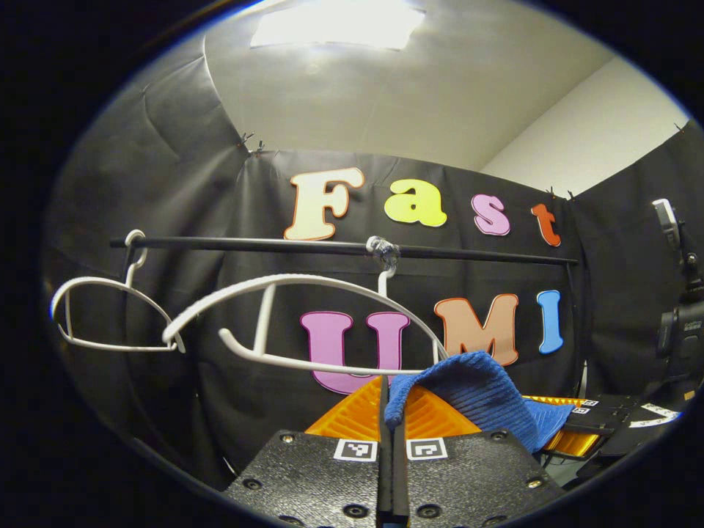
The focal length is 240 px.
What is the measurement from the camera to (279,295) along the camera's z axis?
2.127 ft

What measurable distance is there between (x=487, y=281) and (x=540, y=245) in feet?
1.343

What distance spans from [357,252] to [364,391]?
0.195 meters

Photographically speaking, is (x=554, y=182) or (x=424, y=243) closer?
(x=424, y=243)

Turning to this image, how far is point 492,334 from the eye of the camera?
0.602 metres

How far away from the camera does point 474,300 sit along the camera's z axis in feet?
2.118

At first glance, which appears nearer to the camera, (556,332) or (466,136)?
(556,332)

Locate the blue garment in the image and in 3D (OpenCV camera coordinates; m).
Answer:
[472,392], at (0.070, 0.091, 0.109)

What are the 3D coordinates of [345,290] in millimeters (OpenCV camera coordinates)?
(-19, 86, 661)

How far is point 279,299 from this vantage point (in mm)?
645

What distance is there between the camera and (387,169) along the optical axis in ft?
2.661

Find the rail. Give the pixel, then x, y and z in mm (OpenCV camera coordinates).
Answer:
[333, 248], at (-22, -21, 276)

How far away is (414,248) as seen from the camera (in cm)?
29.4

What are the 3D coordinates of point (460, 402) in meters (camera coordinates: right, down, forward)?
(0.064, 0.101, 0.111)

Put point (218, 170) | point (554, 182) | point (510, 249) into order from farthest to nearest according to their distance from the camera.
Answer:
point (554, 182) → point (510, 249) → point (218, 170)

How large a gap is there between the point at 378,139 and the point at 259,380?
74.97 inches

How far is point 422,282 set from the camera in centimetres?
65.9

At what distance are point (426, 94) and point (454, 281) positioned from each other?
1.498m

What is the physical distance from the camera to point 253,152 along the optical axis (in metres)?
0.815
